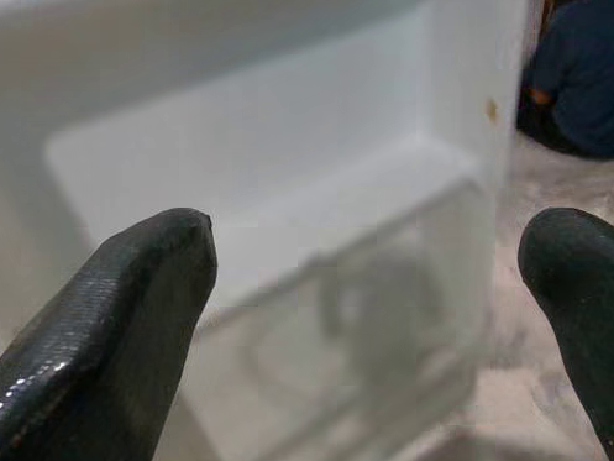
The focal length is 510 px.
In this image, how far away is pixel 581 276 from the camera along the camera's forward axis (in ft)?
0.27

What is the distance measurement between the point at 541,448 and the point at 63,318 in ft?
3.18

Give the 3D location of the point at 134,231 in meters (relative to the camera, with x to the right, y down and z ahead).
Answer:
(-0.029, 0.000, 0.087)

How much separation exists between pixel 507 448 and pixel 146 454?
93.0 cm

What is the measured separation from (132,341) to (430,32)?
403 millimetres

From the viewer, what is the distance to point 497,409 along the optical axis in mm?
905

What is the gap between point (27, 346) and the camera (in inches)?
2.48

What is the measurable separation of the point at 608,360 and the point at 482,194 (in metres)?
0.42

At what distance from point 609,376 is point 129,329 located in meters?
0.07

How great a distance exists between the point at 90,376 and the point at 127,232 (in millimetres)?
31

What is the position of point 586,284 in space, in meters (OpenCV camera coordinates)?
(0.046, 0.009, 0.082)

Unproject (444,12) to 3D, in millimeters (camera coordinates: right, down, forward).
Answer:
(110, -175, 394)

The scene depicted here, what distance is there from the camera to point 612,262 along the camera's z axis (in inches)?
3.00

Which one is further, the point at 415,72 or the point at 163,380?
the point at 415,72

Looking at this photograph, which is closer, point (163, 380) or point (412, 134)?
point (163, 380)

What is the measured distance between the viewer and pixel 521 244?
0.338ft

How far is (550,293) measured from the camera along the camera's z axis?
9.2 cm

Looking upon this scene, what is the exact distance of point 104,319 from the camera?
0.07m

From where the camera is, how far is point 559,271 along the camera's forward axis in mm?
86

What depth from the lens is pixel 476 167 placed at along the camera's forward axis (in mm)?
452
